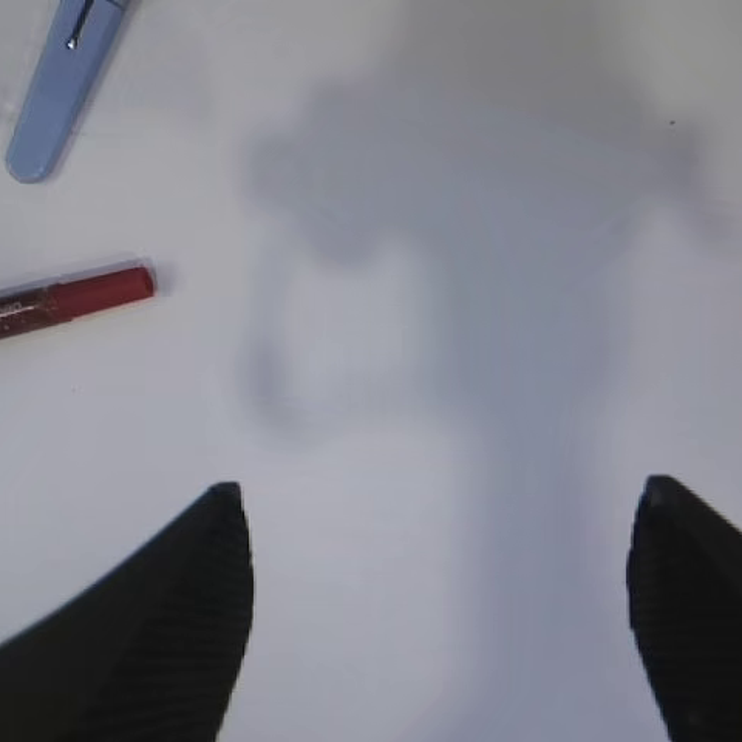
**Question:** How far must I translate sideways so my jaws align with the red glue pen near [50, 303]? No need to be exact. Say it as you would aloud.
**Answer:** left by five inches

**Question:** What's the remaining forward stroke to the red glue pen near [50, 303]? No need to be exact. Say it as you would aloud.
**Answer:** six inches

